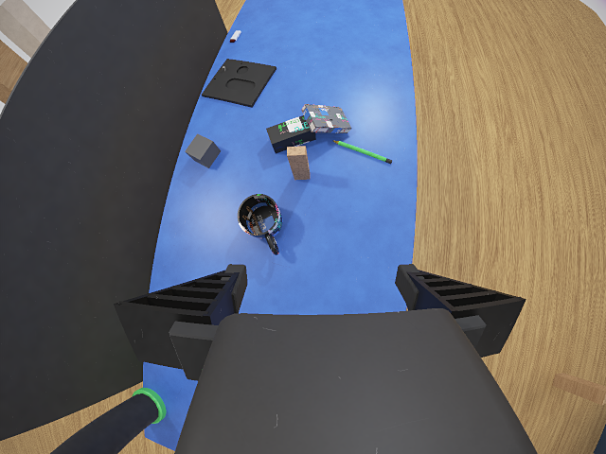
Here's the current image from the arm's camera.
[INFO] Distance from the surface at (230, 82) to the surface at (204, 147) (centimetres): 21.5 centimeters
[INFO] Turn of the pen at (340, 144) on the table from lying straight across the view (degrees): 23 deg
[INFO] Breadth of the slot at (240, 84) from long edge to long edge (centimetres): 3.6 centimeters
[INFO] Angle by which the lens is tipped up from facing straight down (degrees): 12 deg
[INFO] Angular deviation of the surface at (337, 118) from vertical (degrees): 57 deg
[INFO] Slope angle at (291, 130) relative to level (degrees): 1 deg
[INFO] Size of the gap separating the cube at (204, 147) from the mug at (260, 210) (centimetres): 14.2 centimeters
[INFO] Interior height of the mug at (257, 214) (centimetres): 5.7 centimeters
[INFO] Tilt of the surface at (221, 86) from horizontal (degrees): 1 deg
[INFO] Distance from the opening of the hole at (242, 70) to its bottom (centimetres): 0.6 centimeters
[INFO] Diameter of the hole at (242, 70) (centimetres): 3.0 centimeters
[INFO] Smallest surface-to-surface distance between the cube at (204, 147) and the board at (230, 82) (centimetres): 11.9 centimeters
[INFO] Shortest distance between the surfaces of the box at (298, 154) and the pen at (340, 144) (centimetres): 8.2 centimeters
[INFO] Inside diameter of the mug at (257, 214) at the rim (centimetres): 6.7 centimeters
